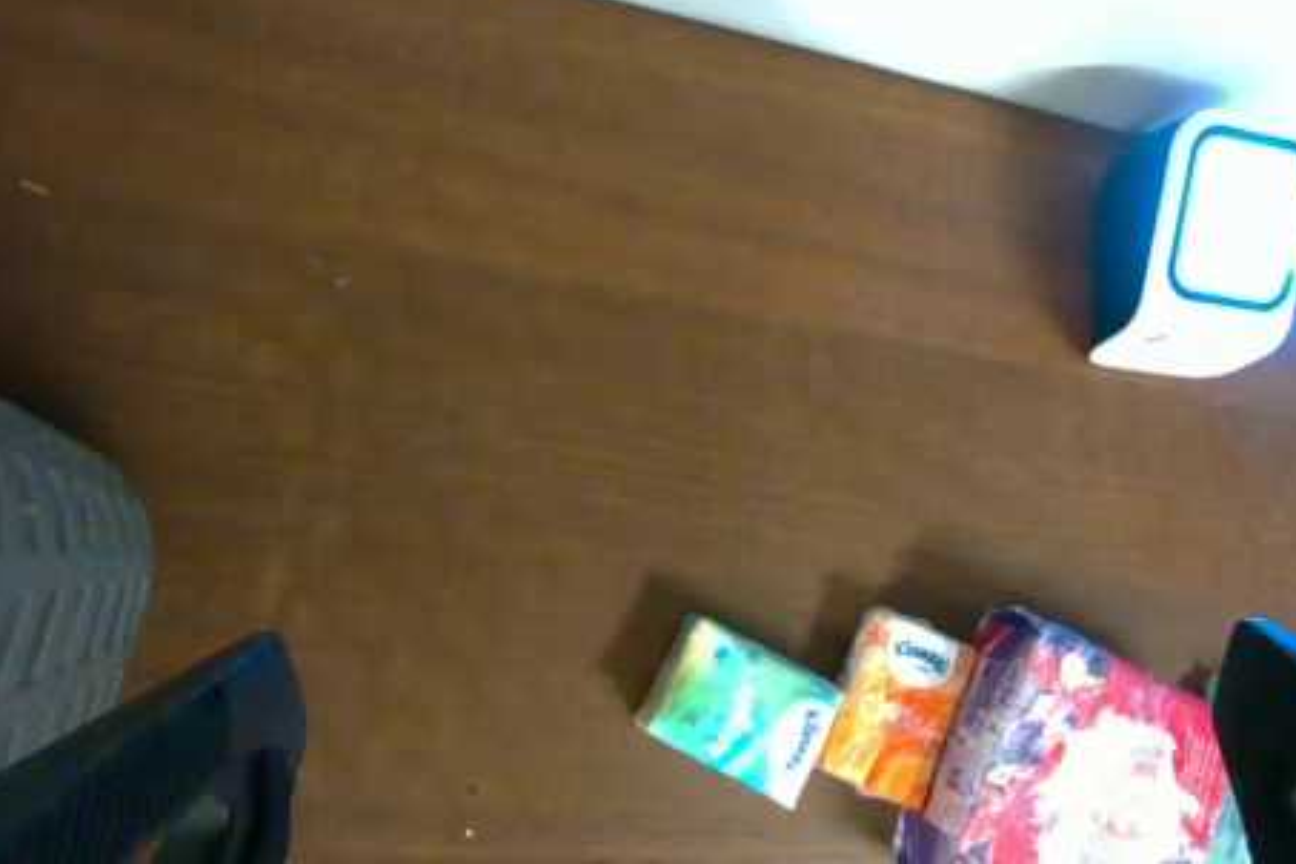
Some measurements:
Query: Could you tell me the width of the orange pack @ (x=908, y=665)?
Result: roughly 4.8 cm
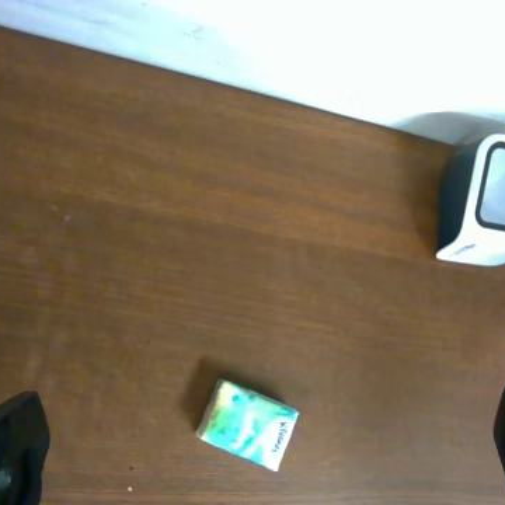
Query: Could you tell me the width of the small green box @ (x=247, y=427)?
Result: roughly 5.2 cm
